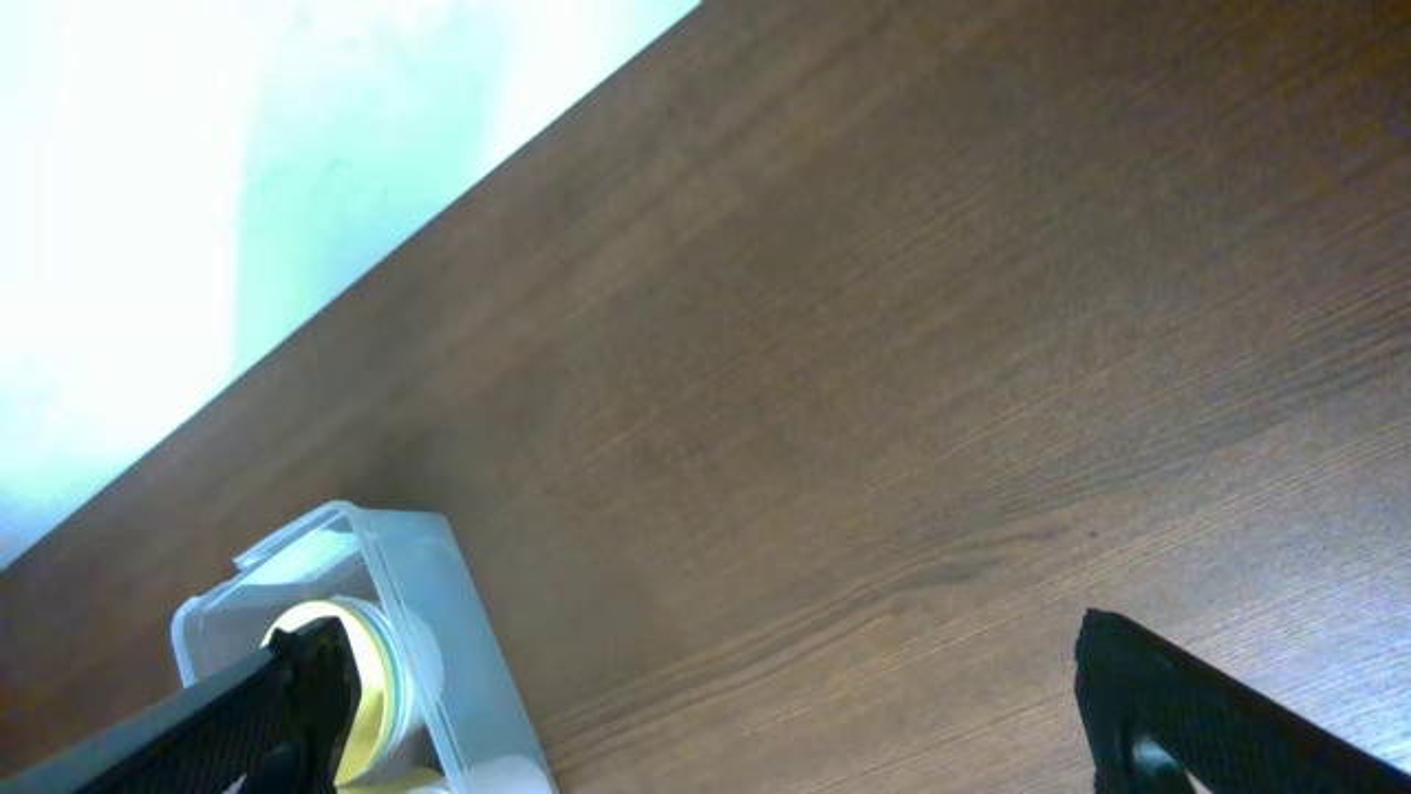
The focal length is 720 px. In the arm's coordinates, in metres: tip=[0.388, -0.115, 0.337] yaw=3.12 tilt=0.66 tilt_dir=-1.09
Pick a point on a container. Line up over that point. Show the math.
Container: pixel (375, 554)
Where the gripper would land: (910, 532)
Error right in the image ≈ -0.315 m
Error up in the image ≈ -0.019 m
Image right, in the arm's axes = (cos(yaw), sin(yaw)) = (cos(3.12), sin(3.12)) = (-1.000, 0.022)
Image up, in the arm's axes = (-sin(yaw), cos(yaw)) = (-0.022, -1.000)
Move = error right × image right + error up × image up = -0.315 × (-1.000, 0.022) + (-0.019) × (-0.022, -1.000) = (0.315, 0.012) m
New position = tip + move = (0.388, -0.115) + (0.315, 0.012) = (0.703, -0.103) m
Length of the move = √(0.315² + 0.012²) = 0.315 m
Already lined up (within 0.02 m)? 0.315 ≥ 0.02, so no
